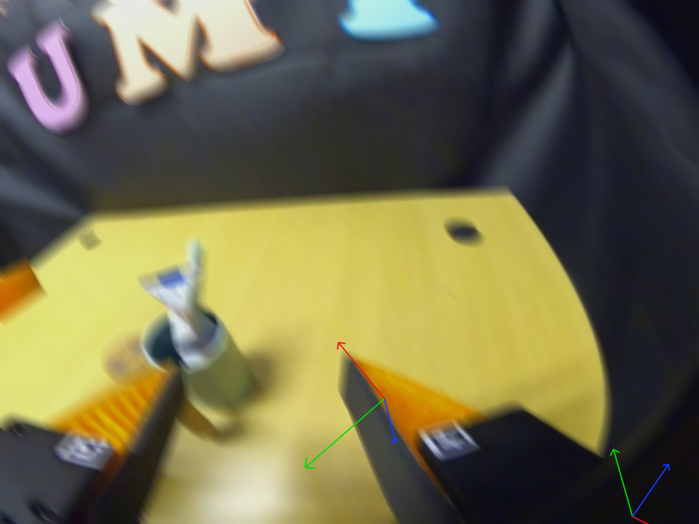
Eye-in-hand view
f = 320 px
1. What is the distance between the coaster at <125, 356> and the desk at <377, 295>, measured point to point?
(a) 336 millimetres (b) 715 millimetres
a
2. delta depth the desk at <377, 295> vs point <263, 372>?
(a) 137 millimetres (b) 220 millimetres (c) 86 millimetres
c
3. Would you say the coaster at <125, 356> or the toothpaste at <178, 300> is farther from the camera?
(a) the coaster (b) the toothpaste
a
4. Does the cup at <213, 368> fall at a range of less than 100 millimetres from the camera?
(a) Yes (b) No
b
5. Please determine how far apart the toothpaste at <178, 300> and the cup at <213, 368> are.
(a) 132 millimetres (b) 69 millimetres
b
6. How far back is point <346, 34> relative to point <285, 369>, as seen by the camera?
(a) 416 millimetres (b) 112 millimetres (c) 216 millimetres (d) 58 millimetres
b
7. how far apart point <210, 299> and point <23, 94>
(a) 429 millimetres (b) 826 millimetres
b
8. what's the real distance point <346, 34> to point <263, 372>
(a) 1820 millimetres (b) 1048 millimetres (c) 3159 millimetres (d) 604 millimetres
d
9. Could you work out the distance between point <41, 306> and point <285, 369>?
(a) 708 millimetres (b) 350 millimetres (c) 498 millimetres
c
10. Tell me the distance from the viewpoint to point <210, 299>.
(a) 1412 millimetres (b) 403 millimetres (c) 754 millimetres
b
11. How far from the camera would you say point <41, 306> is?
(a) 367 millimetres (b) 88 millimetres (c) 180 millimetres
a
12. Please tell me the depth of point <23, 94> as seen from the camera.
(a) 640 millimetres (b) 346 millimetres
b
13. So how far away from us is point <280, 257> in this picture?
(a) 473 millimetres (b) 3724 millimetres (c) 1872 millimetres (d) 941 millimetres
a
